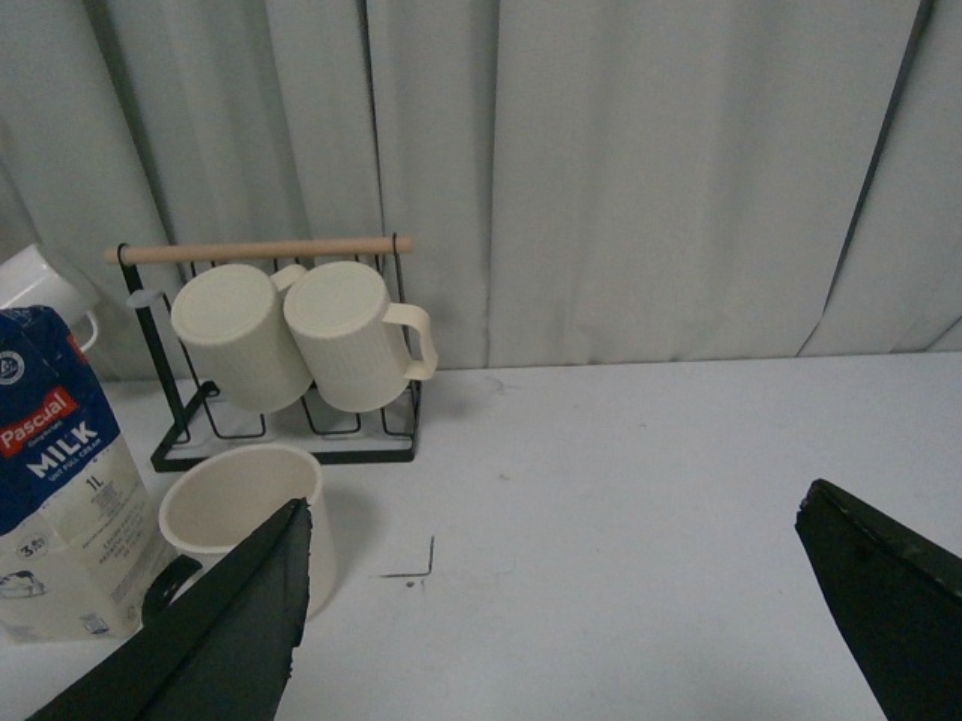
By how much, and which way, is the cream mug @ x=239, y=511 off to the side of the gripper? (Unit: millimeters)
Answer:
For the cream mug @ x=239, y=511: 169 mm left.
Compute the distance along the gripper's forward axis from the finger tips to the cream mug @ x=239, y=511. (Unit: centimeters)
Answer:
21.9 cm ahead.
